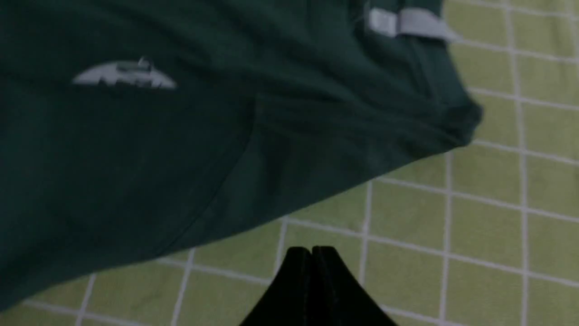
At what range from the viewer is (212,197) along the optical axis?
0.246 m

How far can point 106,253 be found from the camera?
22.9 centimetres

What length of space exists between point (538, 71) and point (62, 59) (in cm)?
33.9

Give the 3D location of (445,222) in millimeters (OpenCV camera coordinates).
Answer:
(95, 34, 264)

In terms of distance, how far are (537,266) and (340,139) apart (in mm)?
150

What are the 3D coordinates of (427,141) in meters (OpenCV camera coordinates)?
(0.084, -0.019, 0.266)

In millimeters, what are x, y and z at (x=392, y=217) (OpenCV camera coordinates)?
(60, 29, 259)

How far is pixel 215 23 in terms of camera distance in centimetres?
28.1

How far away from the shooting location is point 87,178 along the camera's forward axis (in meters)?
0.243

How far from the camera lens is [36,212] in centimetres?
23.3

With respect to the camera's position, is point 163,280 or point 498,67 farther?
point 498,67

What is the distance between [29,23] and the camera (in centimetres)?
27.4

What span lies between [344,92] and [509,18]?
0.170 m

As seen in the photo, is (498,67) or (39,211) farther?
(498,67)

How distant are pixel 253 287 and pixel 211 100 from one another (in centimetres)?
12.0

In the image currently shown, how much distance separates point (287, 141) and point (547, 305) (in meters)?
0.192

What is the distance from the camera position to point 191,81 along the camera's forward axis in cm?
26.8

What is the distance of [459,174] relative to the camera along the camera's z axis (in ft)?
0.909

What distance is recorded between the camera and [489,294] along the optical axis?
25.4 cm

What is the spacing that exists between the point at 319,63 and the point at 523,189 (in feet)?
0.531
